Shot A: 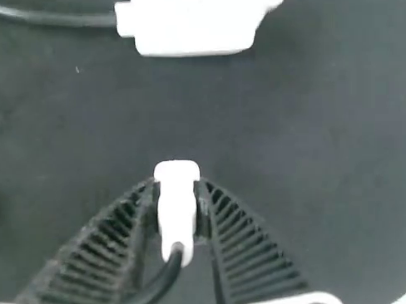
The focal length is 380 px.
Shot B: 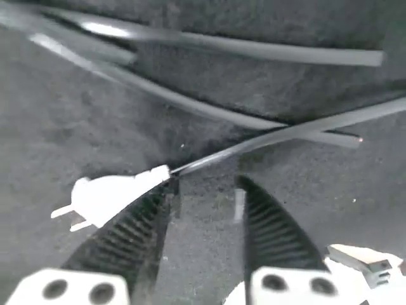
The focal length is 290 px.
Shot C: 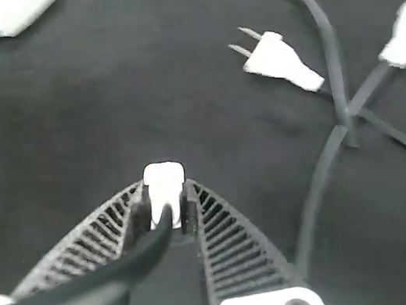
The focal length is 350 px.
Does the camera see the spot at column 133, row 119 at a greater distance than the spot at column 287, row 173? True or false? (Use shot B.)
False.
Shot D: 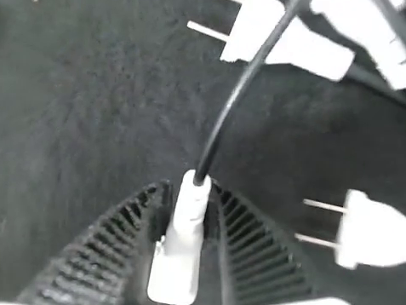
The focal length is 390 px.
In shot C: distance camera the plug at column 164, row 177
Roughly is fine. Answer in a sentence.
From the lens, the plug at column 164, row 177 is about 5 in away.
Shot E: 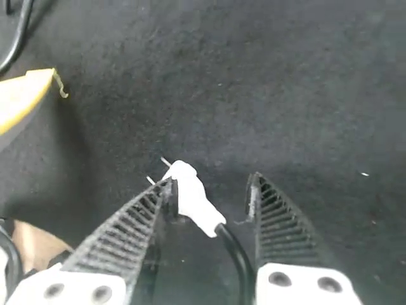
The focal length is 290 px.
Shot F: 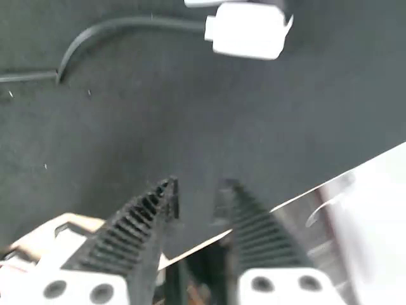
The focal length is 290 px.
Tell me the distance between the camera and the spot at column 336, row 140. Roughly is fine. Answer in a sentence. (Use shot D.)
Looking through the camera, the spot at column 336, row 140 is about 5 in away.
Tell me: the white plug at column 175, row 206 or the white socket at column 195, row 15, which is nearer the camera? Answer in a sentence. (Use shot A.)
Of the two, the white plug at column 175, row 206 and the white socket at column 195, row 15, the one nearest the camera is the white plug.
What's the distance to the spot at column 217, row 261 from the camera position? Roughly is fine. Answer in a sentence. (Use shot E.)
The distance between the lens and the spot at column 217, row 261 is 6 in.
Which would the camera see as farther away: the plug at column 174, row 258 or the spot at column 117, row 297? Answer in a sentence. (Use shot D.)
Of the plug at column 174, row 258 and the spot at column 117, row 297, the one with the larger depth is the plug at column 174, row 258.
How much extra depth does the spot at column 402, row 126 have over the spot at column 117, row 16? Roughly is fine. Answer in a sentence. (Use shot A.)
Measured from the camera, the spot at column 402, row 126 sits behind the spot at column 117, row 16 by 3 in.
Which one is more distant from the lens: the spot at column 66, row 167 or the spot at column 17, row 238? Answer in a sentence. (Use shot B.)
Ranking the spot at column 66, row 167 and the spot at column 17, row 238 by depth, the farther comes out as the spot at column 17, row 238.
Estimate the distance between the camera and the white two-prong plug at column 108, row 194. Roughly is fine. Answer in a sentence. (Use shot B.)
Relative to the camera, the white two-prong plug at column 108, row 194 sits at a depth of 5 in.
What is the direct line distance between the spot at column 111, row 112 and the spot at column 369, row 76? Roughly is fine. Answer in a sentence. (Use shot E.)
In the real scene, the spot at column 111, row 112 and the spot at column 369, row 76 are separated by 5 in, point to point.
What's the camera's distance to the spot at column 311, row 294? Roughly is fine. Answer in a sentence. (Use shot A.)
From the look of it, the spot at column 311, row 294 is 3 in from the camera.
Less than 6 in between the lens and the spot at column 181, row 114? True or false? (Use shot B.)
True.
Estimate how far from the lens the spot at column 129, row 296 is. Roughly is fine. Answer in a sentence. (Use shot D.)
From the lens, the spot at column 129, row 296 is about 4 in away.
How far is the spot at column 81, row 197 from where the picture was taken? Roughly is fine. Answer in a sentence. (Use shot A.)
The distance from the camera to the spot at column 81, row 197 is 7 in.
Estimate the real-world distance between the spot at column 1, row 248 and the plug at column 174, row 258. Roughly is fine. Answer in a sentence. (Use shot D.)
The vector from the spot at column 1, row 248 to the plug at column 174, row 258 has a length of 4 in.
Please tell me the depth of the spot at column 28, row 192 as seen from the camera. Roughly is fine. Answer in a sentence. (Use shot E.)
From the lens, the spot at column 28, row 192 is about 7 in away.
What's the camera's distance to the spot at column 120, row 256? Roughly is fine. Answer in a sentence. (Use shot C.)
The spot at column 120, row 256 is at a depth of 4 in.
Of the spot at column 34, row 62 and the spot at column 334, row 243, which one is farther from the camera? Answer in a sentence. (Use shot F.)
Between the spot at column 334, row 243 and the spot at column 34, row 62, the more distant from the lens is the spot at column 334, row 243.
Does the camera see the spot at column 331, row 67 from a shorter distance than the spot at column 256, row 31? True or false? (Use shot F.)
False.
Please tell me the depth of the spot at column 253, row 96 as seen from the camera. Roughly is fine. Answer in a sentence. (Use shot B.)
The camera sees the spot at column 253, row 96 at a depth of 4 in.
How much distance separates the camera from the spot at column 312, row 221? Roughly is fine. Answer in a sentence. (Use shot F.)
Seen from the camera, the spot at column 312, row 221 lies at a depth of 38 in.
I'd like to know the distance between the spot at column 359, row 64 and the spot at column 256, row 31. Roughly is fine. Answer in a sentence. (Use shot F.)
The real-world distance between the spot at column 359, row 64 and the spot at column 256, row 31 is approximately 4 in.
